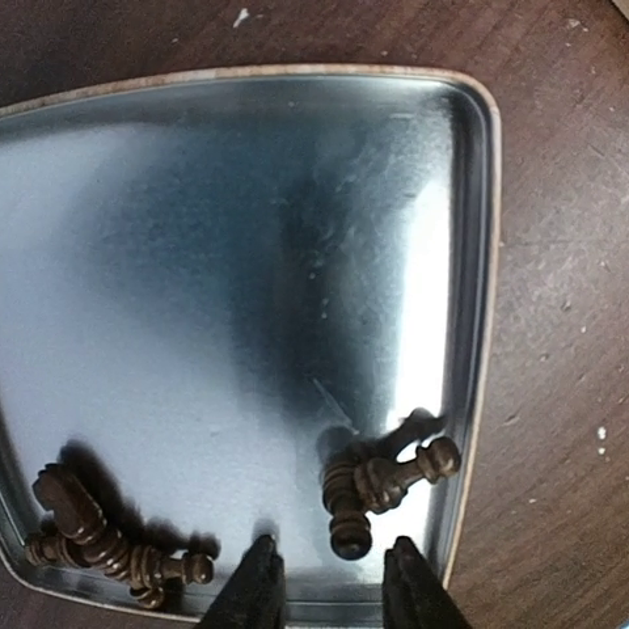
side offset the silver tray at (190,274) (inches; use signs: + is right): -1.4
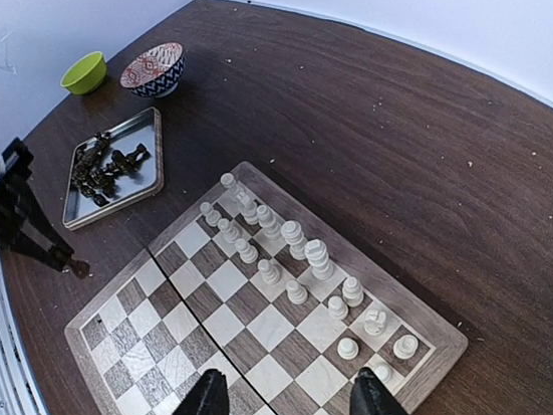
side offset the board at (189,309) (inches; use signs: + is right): -3.4
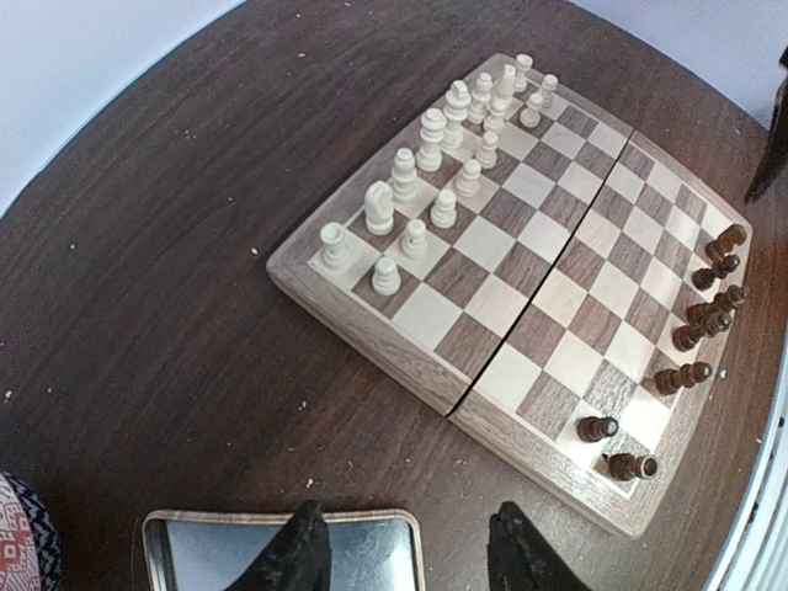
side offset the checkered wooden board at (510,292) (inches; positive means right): 2.4
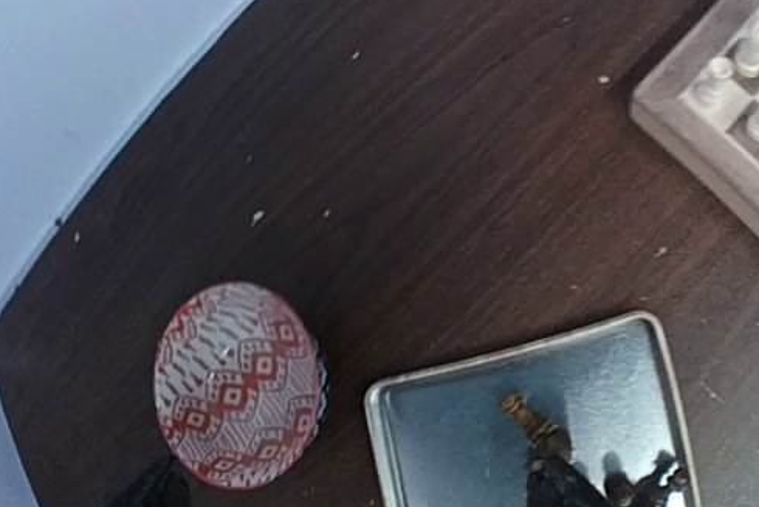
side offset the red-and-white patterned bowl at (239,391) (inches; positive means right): -3.1
